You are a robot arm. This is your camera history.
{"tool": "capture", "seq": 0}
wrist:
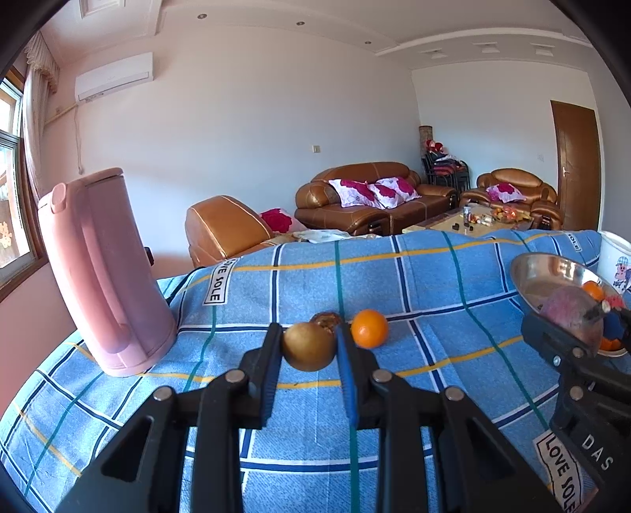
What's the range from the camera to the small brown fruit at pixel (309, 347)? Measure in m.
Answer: 0.106 m
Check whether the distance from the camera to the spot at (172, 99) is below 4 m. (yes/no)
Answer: yes
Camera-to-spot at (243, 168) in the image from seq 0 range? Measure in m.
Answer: 2.210 m
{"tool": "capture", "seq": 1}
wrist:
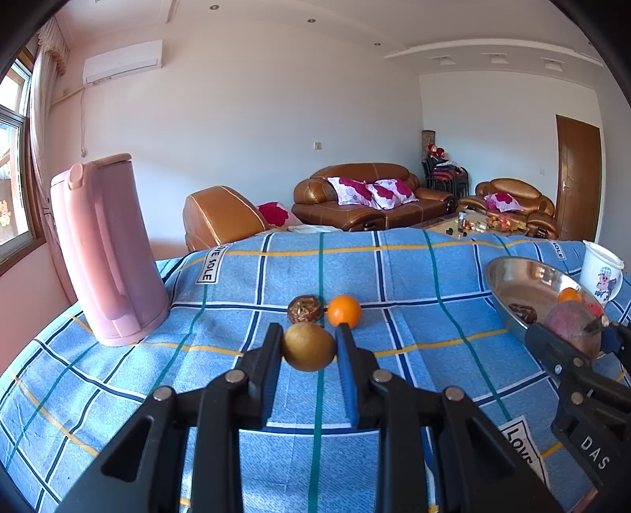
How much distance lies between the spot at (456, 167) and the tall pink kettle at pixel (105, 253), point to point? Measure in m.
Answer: 4.324 m
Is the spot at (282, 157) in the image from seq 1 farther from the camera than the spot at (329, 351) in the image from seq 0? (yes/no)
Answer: yes
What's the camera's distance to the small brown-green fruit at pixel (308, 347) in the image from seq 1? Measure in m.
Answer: 0.105 m
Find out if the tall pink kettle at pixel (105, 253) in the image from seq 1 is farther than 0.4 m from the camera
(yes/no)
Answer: no
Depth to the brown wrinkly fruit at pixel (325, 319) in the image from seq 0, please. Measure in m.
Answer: 0.244 m
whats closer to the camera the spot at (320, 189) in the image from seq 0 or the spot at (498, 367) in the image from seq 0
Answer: the spot at (498, 367) in the image from seq 0
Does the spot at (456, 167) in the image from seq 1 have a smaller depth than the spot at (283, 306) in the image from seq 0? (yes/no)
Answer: no
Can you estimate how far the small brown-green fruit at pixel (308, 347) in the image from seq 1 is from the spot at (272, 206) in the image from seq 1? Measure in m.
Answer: 1.955 m
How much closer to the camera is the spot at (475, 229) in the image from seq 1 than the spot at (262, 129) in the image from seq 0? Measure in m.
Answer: 0.684 m
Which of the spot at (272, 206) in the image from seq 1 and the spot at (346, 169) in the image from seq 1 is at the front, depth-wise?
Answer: the spot at (272, 206) in the image from seq 1
